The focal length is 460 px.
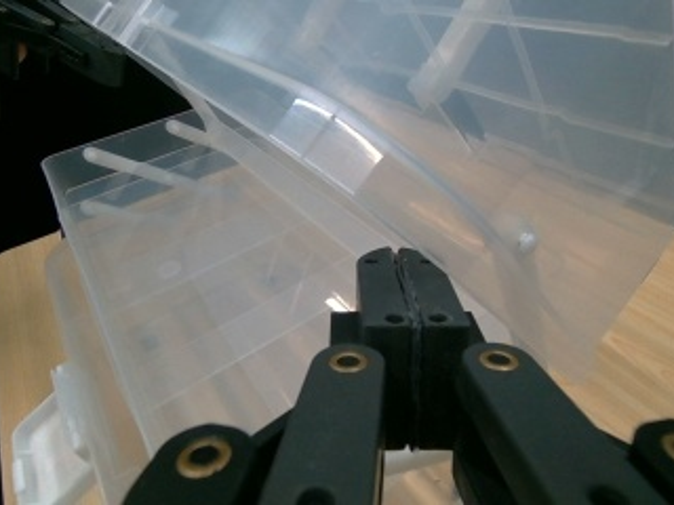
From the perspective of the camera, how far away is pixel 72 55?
30.0 centimetres

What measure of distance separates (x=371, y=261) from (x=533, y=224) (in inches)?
2.01

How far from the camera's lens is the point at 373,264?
4.32 inches

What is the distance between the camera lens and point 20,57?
0.319 metres

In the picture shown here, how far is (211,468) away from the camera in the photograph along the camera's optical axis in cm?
5.3

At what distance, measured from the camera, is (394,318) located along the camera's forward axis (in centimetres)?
8.2

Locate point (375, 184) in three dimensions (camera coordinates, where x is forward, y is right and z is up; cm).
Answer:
(10.3, 0.9, 1.5)

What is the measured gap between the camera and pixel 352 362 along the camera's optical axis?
72mm

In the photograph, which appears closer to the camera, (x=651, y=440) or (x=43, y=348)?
(x=651, y=440)

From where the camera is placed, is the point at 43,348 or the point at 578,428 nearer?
the point at 578,428

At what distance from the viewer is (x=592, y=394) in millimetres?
314

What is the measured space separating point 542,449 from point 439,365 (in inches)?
1.10

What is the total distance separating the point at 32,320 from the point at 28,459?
22.8 cm

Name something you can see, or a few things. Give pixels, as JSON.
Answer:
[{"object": "open box", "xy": [205, 285]}]

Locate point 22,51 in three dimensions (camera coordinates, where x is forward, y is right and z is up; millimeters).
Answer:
(319, -214, 137)

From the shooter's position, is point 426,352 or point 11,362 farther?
point 11,362

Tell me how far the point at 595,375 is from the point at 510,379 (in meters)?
0.318

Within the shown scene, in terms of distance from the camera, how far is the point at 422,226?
4.22 inches
